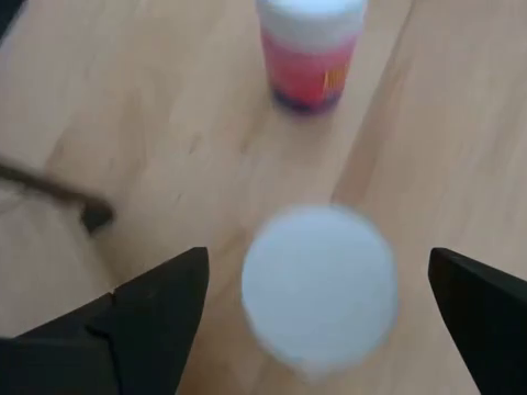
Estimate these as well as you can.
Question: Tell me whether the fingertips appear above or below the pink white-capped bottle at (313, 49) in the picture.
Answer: In the picture, the fingertips are below the pink white-capped bottle at (313, 49).

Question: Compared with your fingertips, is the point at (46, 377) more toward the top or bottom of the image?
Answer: The point at (46, 377) is nearer the bottom of the image than the fingertips.

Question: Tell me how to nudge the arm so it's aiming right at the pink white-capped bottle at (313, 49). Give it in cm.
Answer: Shift it 0.2 centimetres to the left and 6.1 centimetres up.

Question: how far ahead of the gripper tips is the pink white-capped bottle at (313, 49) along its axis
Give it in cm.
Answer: Approximately 3.9 centimetres.

